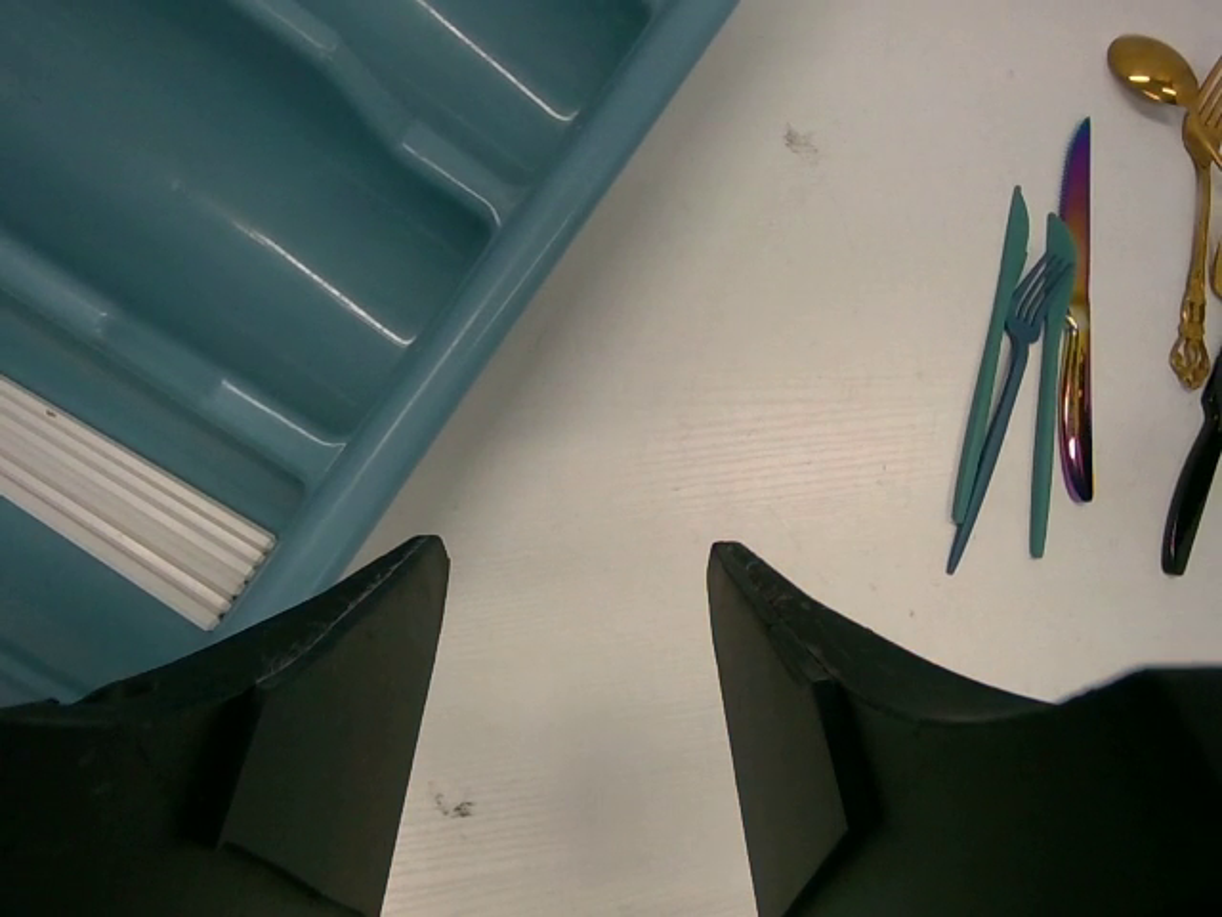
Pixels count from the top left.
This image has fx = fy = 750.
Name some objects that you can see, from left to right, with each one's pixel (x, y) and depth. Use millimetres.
teal plastic tray: [266, 251], 304 mm
teal knife: [1014, 249], 398 mm
blue fork: [1024, 323], 394 mm
teal knife: [1060, 243], 403 mm
iridescent metal knife: [1074, 404], 396 mm
gold spoon: [1148, 67], 420 mm
black handled utensil: [1186, 509], 407 mm

